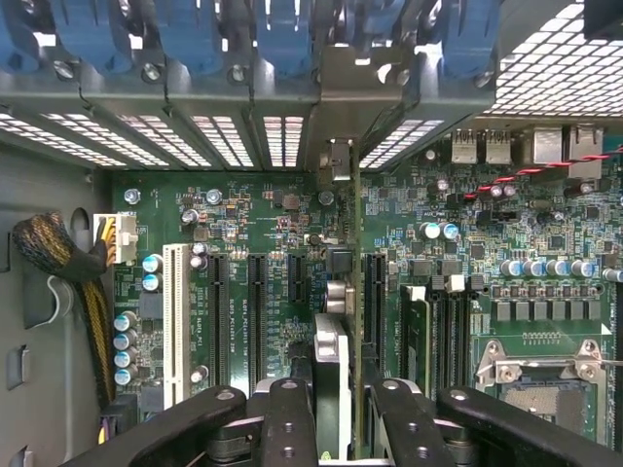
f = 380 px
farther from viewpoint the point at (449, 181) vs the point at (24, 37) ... The point at (449, 181).
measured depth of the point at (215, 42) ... 8.2 cm.
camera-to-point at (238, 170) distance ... 20.0 cm.
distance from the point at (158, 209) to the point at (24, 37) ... 12.0 cm.
